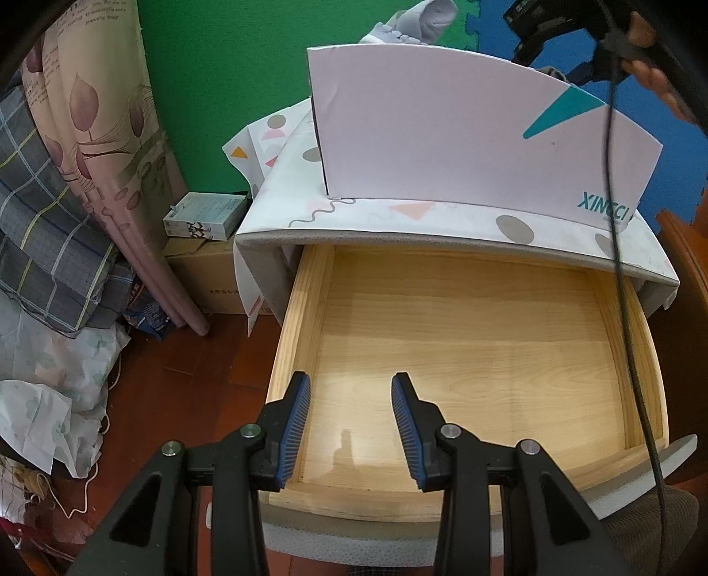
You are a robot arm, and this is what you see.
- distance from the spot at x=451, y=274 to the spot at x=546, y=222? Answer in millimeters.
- Approx. 163 mm.
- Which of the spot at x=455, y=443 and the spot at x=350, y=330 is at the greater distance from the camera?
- The spot at x=350, y=330.
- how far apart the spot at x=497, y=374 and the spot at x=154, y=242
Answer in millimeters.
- Approx. 571 mm.
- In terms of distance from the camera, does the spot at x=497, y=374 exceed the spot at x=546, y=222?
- Yes.
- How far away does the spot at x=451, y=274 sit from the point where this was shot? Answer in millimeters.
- Approx. 328 mm.
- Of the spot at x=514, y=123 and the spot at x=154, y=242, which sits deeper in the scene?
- The spot at x=154, y=242.
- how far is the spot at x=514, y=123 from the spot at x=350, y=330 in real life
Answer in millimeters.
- Approx. 245 mm.
